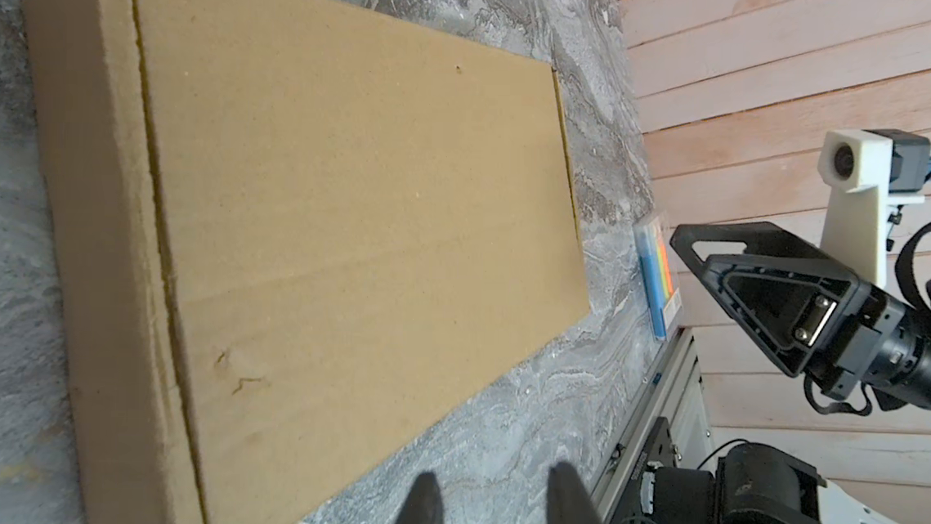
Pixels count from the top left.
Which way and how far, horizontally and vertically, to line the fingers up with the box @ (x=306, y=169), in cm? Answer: Left: 6.2 centimetres, then up: 0.7 centimetres
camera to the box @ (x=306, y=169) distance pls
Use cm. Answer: Approximately 18.8 centimetres
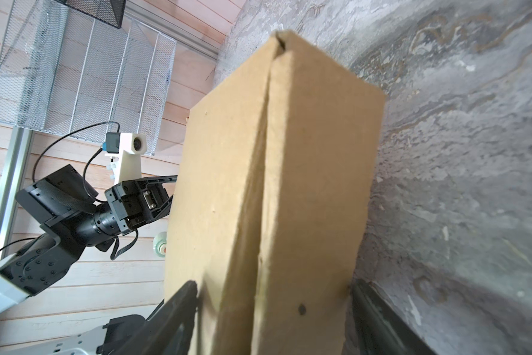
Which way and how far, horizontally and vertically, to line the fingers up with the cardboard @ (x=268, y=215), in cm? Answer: Left: 0.1 centimetres, then up: 4.5 centimetres
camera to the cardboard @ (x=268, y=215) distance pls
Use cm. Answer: Approximately 6.9 centimetres
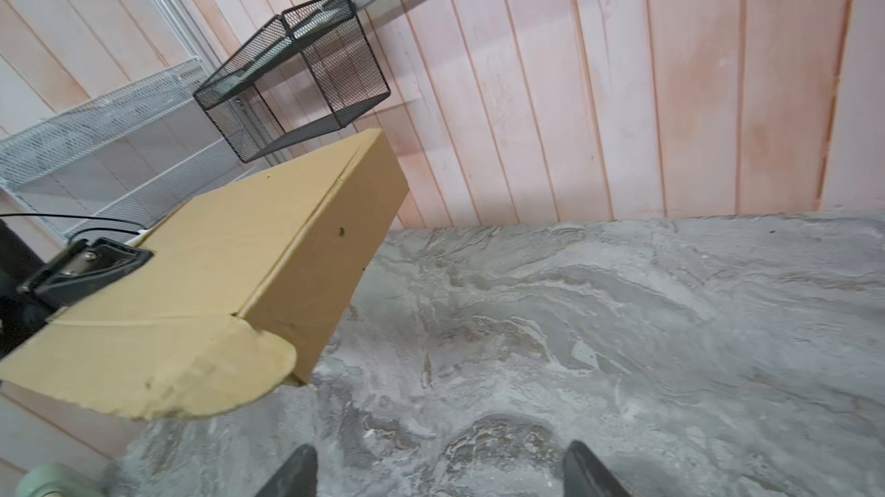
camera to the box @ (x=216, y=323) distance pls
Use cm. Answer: Approximately 16.2 centimetres
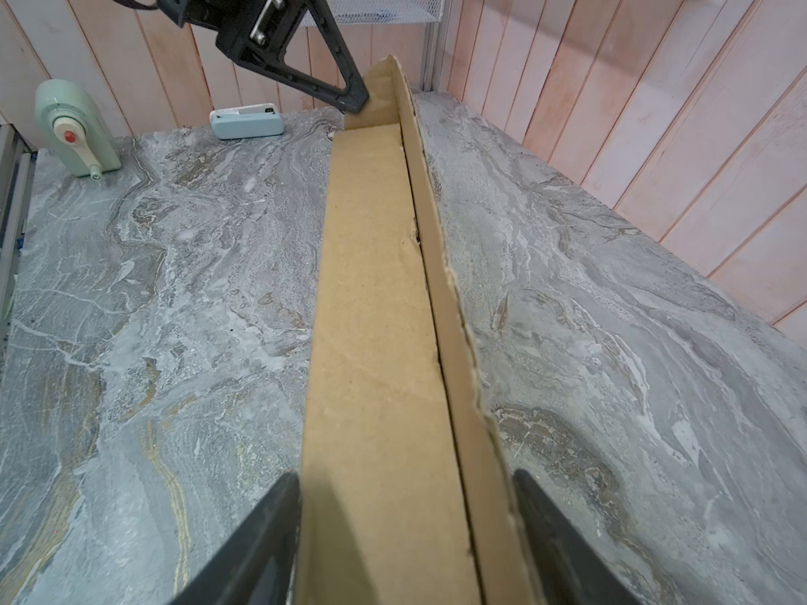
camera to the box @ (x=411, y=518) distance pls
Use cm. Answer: Approximately 9.4 centimetres
